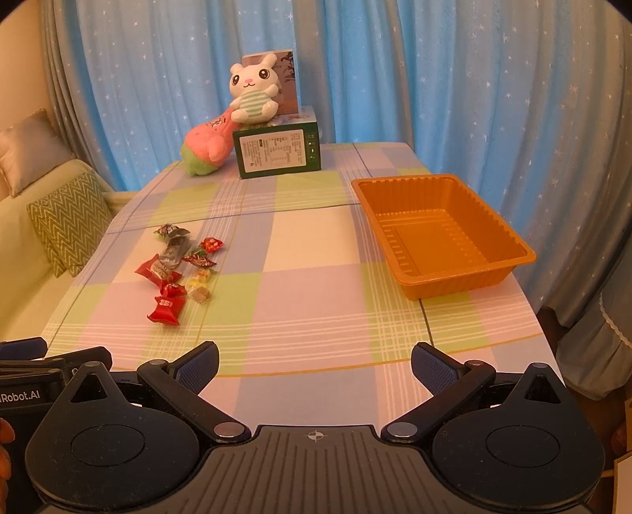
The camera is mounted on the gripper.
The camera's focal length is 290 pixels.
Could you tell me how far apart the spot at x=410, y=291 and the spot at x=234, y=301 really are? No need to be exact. About 236 mm.
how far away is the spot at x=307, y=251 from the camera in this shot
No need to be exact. About 473 mm.
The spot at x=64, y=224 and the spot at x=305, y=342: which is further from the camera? The spot at x=64, y=224.
